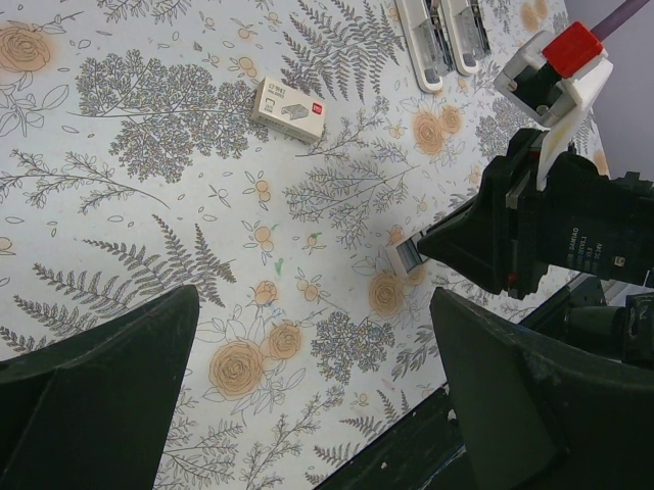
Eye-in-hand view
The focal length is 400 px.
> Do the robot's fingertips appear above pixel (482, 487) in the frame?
Yes.
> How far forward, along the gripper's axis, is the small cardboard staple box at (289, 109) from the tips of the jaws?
The small cardboard staple box at (289, 109): 19.4 cm.
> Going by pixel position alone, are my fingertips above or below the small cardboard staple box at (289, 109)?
The fingertips appear below the small cardboard staple box at (289, 109) in the shot.
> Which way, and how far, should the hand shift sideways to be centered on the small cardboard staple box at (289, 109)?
Should be 2.2 cm left.
